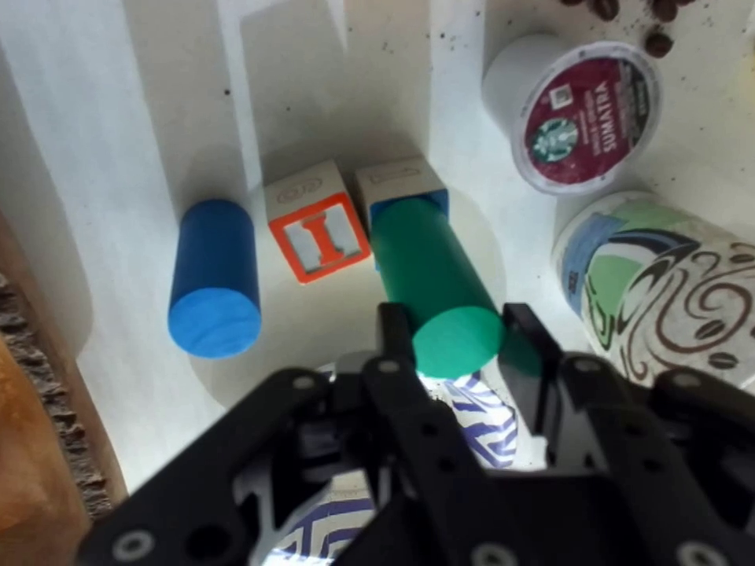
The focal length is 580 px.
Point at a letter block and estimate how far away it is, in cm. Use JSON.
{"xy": [316, 229], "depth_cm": 20.2}
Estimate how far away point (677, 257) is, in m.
0.202
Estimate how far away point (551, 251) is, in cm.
26.5
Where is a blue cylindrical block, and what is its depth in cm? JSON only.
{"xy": [215, 317], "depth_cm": 18.0}
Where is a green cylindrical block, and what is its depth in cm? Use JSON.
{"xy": [432, 281], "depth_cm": 16.4}
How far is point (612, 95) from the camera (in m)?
0.176
